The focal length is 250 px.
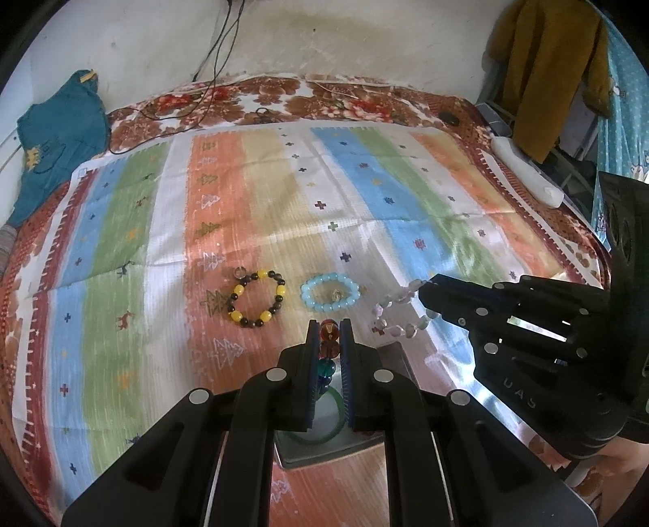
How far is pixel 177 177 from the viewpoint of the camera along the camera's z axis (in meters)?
0.408

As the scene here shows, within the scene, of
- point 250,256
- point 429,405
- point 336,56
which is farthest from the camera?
point 336,56

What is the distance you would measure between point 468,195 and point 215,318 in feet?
2.039

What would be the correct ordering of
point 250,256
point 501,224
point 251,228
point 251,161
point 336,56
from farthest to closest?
1. point 336,56
2. point 501,224
3. point 251,161
4. point 251,228
5. point 250,256

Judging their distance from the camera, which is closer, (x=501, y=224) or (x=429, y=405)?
(x=429, y=405)

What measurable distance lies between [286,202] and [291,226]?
5.8cm

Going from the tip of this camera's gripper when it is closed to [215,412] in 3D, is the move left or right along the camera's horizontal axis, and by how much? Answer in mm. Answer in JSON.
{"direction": "left", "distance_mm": 34}

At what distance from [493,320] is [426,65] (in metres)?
1.203

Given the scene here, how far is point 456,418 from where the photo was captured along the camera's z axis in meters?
0.054

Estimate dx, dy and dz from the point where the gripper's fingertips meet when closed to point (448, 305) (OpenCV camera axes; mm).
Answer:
(70, -13, 2)

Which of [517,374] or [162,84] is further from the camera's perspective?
[162,84]

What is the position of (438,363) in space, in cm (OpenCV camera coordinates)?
(13.3, 11.7, 26.8)

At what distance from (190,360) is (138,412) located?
9.7 cm

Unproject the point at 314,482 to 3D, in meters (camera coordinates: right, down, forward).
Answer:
(-0.014, 0.217, 0.182)

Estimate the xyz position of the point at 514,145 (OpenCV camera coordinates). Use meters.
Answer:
(0.785, -0.516, 0.739)

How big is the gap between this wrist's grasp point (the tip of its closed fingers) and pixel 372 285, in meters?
0.221

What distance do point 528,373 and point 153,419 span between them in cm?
32.1

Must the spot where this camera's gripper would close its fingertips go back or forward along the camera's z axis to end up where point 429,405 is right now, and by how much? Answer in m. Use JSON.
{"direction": "back", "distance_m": 0.065}

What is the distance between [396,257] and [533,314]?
26.9cm

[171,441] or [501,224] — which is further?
[501,224]

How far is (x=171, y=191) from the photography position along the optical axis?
0.385 metres

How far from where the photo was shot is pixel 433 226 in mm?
439

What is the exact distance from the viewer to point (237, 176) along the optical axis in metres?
0.437

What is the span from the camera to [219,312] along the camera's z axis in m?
0.284

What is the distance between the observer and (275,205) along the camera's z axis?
0.402 m

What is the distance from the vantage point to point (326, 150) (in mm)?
540

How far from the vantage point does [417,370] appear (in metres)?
0.267
